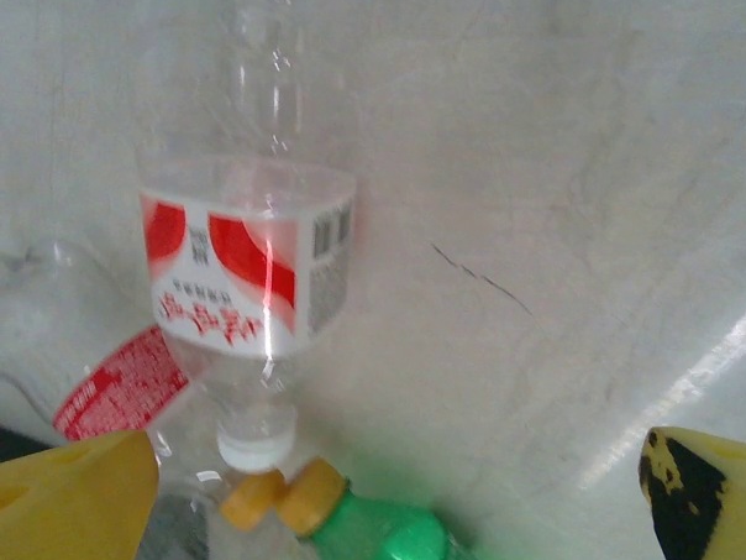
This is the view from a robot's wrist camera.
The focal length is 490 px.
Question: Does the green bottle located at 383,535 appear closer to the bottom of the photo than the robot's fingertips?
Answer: yes

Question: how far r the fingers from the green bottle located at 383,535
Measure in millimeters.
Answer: 135 mm

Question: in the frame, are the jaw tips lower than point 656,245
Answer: yes

